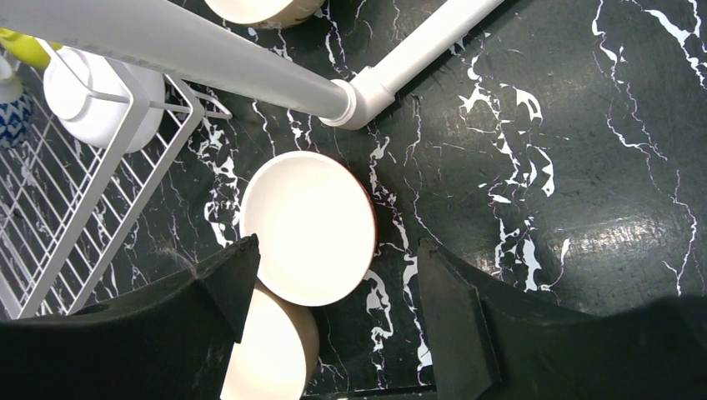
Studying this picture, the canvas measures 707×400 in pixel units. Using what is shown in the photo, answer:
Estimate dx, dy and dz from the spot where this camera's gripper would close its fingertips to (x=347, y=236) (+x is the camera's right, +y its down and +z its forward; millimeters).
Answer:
(2, 8, 140)

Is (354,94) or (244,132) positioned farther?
(244,132)

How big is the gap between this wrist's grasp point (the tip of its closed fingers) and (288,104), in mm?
96

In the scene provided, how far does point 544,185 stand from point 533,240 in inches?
1.59

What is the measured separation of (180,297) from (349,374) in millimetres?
286

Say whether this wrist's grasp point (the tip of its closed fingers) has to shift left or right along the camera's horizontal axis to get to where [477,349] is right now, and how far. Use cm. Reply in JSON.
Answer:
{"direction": "right", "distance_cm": 3.4}

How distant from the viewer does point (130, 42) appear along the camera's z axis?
0.373 ft

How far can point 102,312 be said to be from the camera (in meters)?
0.073

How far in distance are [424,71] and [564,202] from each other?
140mm

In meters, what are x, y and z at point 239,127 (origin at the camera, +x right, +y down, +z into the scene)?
(-0.113, -0.076, 0.356)

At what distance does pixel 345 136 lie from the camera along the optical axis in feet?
1.023

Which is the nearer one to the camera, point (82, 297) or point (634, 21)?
point (634, 21)

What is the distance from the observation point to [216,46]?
142 mm

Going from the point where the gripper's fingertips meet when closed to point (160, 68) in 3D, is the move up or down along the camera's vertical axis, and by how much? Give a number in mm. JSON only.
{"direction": "up", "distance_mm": 67}

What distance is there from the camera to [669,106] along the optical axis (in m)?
0.223

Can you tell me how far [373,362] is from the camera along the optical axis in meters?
0.322

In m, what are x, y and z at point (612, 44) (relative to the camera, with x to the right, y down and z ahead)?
(0.167, -0.103, 0.231)

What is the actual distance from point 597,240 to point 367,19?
24.0 centimetres

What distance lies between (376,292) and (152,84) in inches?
10.47

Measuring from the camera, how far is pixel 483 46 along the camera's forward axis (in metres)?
0.262

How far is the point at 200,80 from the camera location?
0.147 meters

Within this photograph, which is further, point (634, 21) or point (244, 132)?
point (244, 132)

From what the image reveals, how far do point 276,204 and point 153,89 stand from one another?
0.148m

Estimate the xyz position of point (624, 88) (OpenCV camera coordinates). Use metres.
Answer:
(0.175, -0.074, 0.231)

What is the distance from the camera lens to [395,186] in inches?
11.74

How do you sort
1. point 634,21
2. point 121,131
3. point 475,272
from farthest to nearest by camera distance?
point 121,131, point 634,21, point 475,272

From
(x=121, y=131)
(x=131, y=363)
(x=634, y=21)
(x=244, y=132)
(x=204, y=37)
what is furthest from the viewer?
(x=244, y=132)
